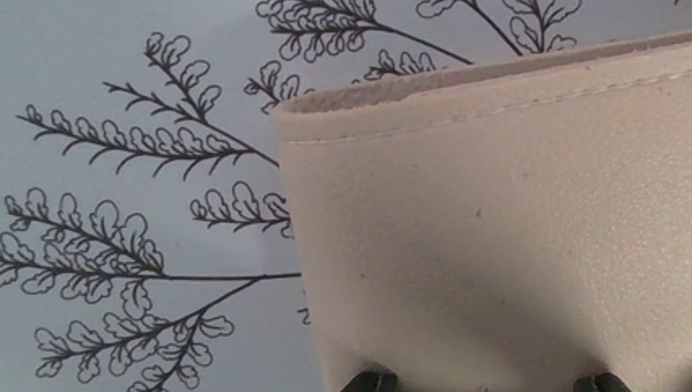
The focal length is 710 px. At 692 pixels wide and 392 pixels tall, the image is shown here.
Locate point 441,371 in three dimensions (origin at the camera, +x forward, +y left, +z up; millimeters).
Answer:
(92, -12, -23)

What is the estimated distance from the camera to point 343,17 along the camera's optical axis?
89mm

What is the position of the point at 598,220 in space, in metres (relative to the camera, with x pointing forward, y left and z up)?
(0.083, -0.031, -0.003)

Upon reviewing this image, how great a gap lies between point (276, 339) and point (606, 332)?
45 millimetres

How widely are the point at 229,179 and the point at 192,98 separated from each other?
11 millimetres

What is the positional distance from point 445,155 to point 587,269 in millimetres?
23

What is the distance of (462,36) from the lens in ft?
0.298

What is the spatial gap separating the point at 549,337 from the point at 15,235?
0.068m

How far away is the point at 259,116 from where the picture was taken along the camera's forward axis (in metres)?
0.093

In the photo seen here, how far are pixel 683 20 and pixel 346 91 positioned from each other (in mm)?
49

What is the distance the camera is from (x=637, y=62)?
0.076 meters

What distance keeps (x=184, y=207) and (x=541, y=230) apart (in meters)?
0.046

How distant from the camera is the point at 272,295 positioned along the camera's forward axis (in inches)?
3.96

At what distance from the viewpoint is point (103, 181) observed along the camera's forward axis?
0.094 m

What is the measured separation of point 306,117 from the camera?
8.1cm

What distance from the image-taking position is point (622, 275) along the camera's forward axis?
0.279 ft

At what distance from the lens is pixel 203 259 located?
0.098 m

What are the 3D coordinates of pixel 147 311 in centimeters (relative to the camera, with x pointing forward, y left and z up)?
(10.0, 2.6, -1.5)
